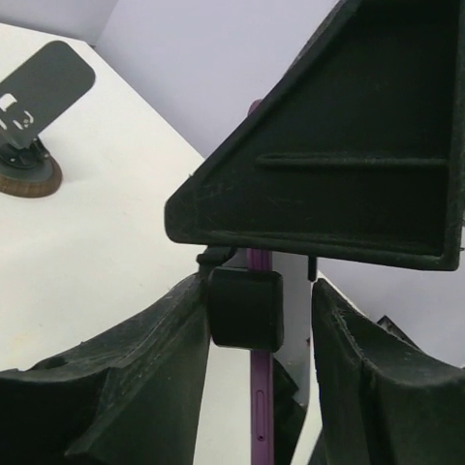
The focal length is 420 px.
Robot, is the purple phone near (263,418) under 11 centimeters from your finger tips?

Yes.

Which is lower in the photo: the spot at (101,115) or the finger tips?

The finger tips.

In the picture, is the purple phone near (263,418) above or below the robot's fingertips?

Below.

